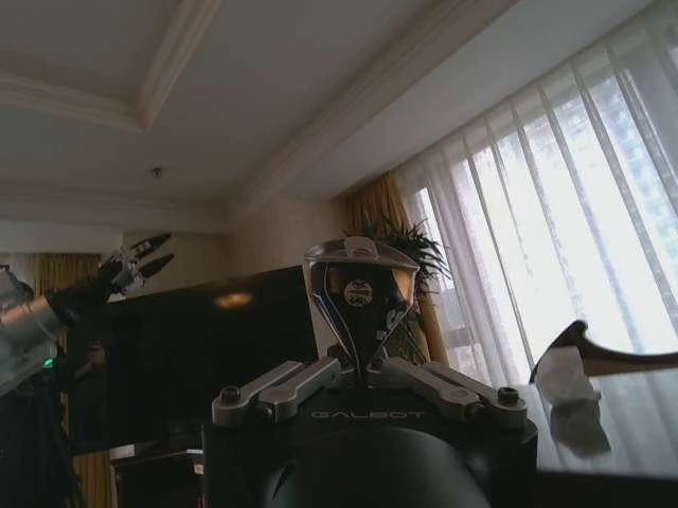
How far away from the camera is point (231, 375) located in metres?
2.615

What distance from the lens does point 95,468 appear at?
3141 millimetres

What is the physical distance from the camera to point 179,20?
1.855 m

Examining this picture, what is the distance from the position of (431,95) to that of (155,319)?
7.185ft

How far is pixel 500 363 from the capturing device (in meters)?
2.689

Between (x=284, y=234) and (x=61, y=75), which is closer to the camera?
(x=61, y=75)

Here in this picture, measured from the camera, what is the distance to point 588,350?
5.843 feet

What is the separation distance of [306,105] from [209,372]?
177.8 centimetres

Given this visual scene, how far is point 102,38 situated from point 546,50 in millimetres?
2217

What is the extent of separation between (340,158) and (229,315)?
1.291 m

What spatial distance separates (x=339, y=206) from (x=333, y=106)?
3.683ft

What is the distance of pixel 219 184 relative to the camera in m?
3.313

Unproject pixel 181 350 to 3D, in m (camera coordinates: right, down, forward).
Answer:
(-0.977, 0.597, 2.638)

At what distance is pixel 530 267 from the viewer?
8.360 ft

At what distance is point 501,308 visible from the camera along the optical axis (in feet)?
8.814

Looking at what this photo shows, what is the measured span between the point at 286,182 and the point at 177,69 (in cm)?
114.9

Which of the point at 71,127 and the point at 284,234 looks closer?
the point at 71,127

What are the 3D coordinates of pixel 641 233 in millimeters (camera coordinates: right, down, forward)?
(1579, -124, 2122)

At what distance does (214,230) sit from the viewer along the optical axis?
359.9 cm

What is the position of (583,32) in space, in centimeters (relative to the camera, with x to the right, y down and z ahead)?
(126.7, -115.3, 210.2)
